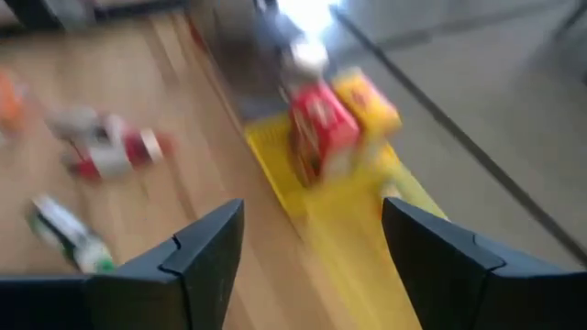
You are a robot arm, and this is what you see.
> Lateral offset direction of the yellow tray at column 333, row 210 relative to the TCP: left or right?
right
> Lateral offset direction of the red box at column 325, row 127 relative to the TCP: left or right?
right
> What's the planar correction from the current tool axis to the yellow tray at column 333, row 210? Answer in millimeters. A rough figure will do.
39 to the right, 125 down
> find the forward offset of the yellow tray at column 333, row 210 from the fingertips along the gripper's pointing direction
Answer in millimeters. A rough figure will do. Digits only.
222
